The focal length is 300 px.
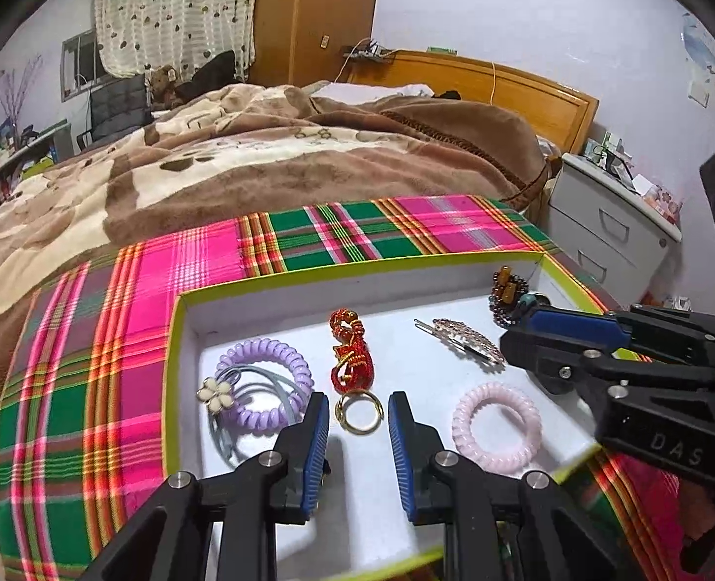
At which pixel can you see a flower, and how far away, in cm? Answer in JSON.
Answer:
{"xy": [266, 377], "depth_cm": 14.1}

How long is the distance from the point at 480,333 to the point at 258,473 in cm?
16.3

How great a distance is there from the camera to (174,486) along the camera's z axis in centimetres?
5.6

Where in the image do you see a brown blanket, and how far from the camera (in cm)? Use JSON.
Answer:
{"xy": [266, 166], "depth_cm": 53.0}

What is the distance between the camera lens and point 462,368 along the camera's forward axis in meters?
0.168

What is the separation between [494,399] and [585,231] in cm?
78.8

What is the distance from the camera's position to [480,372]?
0.548 ft

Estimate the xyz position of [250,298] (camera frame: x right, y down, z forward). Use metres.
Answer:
(-0.062, 0.004, 0.166)

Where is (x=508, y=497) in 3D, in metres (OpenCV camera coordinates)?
(0.040, 0.054, 0.059)

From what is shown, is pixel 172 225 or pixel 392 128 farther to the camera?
pixel 392 128

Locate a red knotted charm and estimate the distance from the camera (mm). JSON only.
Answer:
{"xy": [350, 357], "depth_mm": 154}

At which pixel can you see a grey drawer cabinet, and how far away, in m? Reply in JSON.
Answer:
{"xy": [606, 225], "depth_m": 0.598}

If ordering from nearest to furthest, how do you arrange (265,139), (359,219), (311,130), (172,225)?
1. (359,219)
2. (172,225)
3. (265,139)
4. (311,130)

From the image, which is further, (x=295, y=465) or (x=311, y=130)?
(x=311, y=130)

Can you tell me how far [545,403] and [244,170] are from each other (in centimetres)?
56.7

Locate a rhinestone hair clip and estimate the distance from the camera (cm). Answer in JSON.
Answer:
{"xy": [468, 340], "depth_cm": 18.0}

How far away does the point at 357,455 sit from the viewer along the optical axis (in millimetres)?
125

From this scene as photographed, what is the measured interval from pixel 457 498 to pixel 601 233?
0.879 meters

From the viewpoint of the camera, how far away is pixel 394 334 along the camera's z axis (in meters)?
0.183

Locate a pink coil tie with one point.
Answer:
(495, 429)

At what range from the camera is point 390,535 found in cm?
9.6

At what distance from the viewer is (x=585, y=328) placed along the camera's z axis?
0.123 metres

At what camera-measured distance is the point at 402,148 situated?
76.2 centimetres
